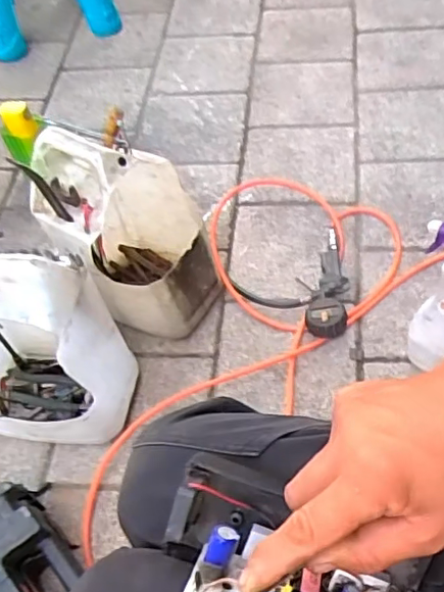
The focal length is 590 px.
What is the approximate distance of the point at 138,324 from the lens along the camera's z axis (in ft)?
3.425

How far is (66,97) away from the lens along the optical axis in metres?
1.512

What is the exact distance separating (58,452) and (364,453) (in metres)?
0.763

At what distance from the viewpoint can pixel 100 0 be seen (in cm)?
159.4

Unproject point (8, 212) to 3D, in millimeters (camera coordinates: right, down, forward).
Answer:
(-414, -145, 1287)

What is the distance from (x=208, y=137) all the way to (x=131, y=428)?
731 millimetres

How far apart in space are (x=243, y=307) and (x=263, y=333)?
64 mm

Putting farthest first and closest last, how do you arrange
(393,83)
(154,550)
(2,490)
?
(393,83)
(2,490)
(154,550)

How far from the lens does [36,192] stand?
0.907m

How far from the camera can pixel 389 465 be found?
0.886 feet

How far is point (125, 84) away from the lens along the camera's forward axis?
1.519 metres

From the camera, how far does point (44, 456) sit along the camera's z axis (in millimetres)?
941

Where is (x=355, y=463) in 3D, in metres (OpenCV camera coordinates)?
(0.067, 0.084, 0.275)

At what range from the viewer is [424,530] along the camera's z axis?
0.275m

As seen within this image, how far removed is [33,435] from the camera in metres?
0.889

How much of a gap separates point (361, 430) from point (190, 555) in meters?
0.182

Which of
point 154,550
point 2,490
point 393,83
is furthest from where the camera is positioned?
point 393,83

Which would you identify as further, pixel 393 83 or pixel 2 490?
pixel 393 83

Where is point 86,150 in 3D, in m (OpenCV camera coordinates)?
(-0.175, -0.182, 0.875)

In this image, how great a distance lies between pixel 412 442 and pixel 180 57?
4.738ft

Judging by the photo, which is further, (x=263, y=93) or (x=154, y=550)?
(x=263, y=93)

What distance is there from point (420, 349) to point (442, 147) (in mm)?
557
